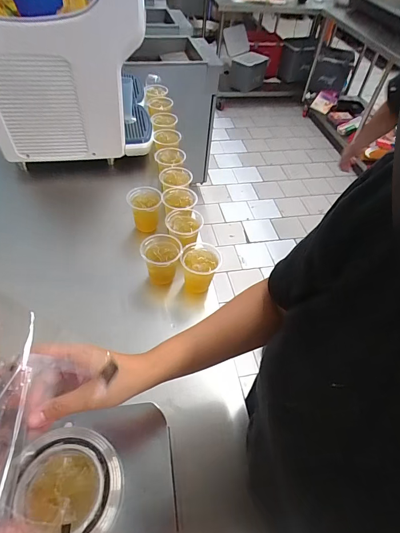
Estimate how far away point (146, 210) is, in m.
0.822
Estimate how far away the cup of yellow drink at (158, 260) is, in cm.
75.1
